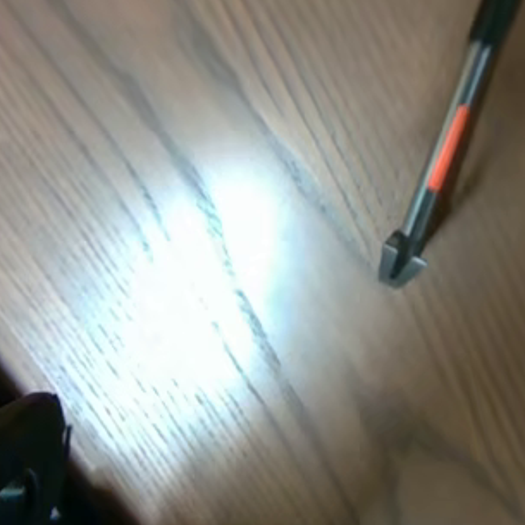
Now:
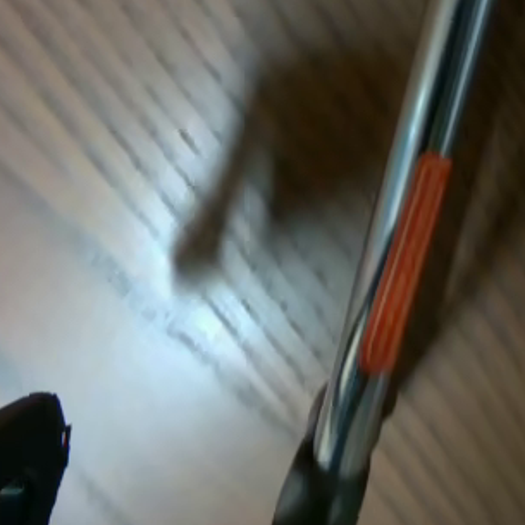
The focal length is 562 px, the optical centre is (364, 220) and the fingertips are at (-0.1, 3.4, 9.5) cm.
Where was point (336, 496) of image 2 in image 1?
[409, 248]
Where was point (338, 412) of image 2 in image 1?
[414, 211]
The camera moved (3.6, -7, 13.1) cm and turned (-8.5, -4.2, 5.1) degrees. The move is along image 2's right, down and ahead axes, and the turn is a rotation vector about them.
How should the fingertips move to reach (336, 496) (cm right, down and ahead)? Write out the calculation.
Match in image 1: (409, 248)
Lens distortion: small
Without the rotation = (409, 248) rotated by (8.5, 4.2, -5.1) degrees = (450, 158)
Disparity in y = 158 − 496 = -338 px
Pixels from centre = 158 − 220 = -62 px
Depth = (focal length × move down − pixels from centre × move ahead) ÷ disparity = (562 × (-7) − (-62) × 13.1) ÷ (-338) = (-3934 − (-812.2)) ÷ (-338) = -3121.8 ÷ (-338) = 9.2 cm
Right of the camera = (x − centre x) × depth ÷ focal length = (336 − 364) × 9.2 ÷ 562 = -0.5 cm
Down from the camera = (y − centre y) × depth ÷ focal length = (496 − 220) × 9.2 ÷ 562 = 4.5 cm
Offset = (right, down, depth) − fingertips = (-0.5, 4.5, 9.2) − (-0.1, 3.4, 9.5) = (-0.4, 1.1, -0.3) cm
Between the fingers? yes
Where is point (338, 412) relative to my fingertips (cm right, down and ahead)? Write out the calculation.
Match in image 1: (414, 211)
Lens distortion: small
Without the rotation = (414, 211) rotated by (8.5, 4.2, -5.1) degrees = (452, 120)
Disparity in y = 120 − 412 = -292 px
Pixels from centre = 120 − 220 = -100 px
Depth = (focal length × move down − pixels from centre × move ahead) ÷ disparity = (562 × (-7) − (-100) × 13.1) ÷ (-292) = (-3934 − (-1310)) ÷ (-292) = -2624 ÷ (-292) = 9.0 cm
Right of the camera = (x − centre x) × depth ÷ focal length = (338 − 364) × 9.0 ÷ 562 = -0.4 cm
Down from the camera = (y − centre y) × depth ÷ focal length = (412 − 220) × 9.0 ÷ 562 = 3.1 cm
Offset = (right, down, depth) − fingertips = (-0.4, 3.1, 9.0) − (-0.1, 3.4, 9.5) = (-0.3, -0.3, -0.5) cm
Between the fingers? yes
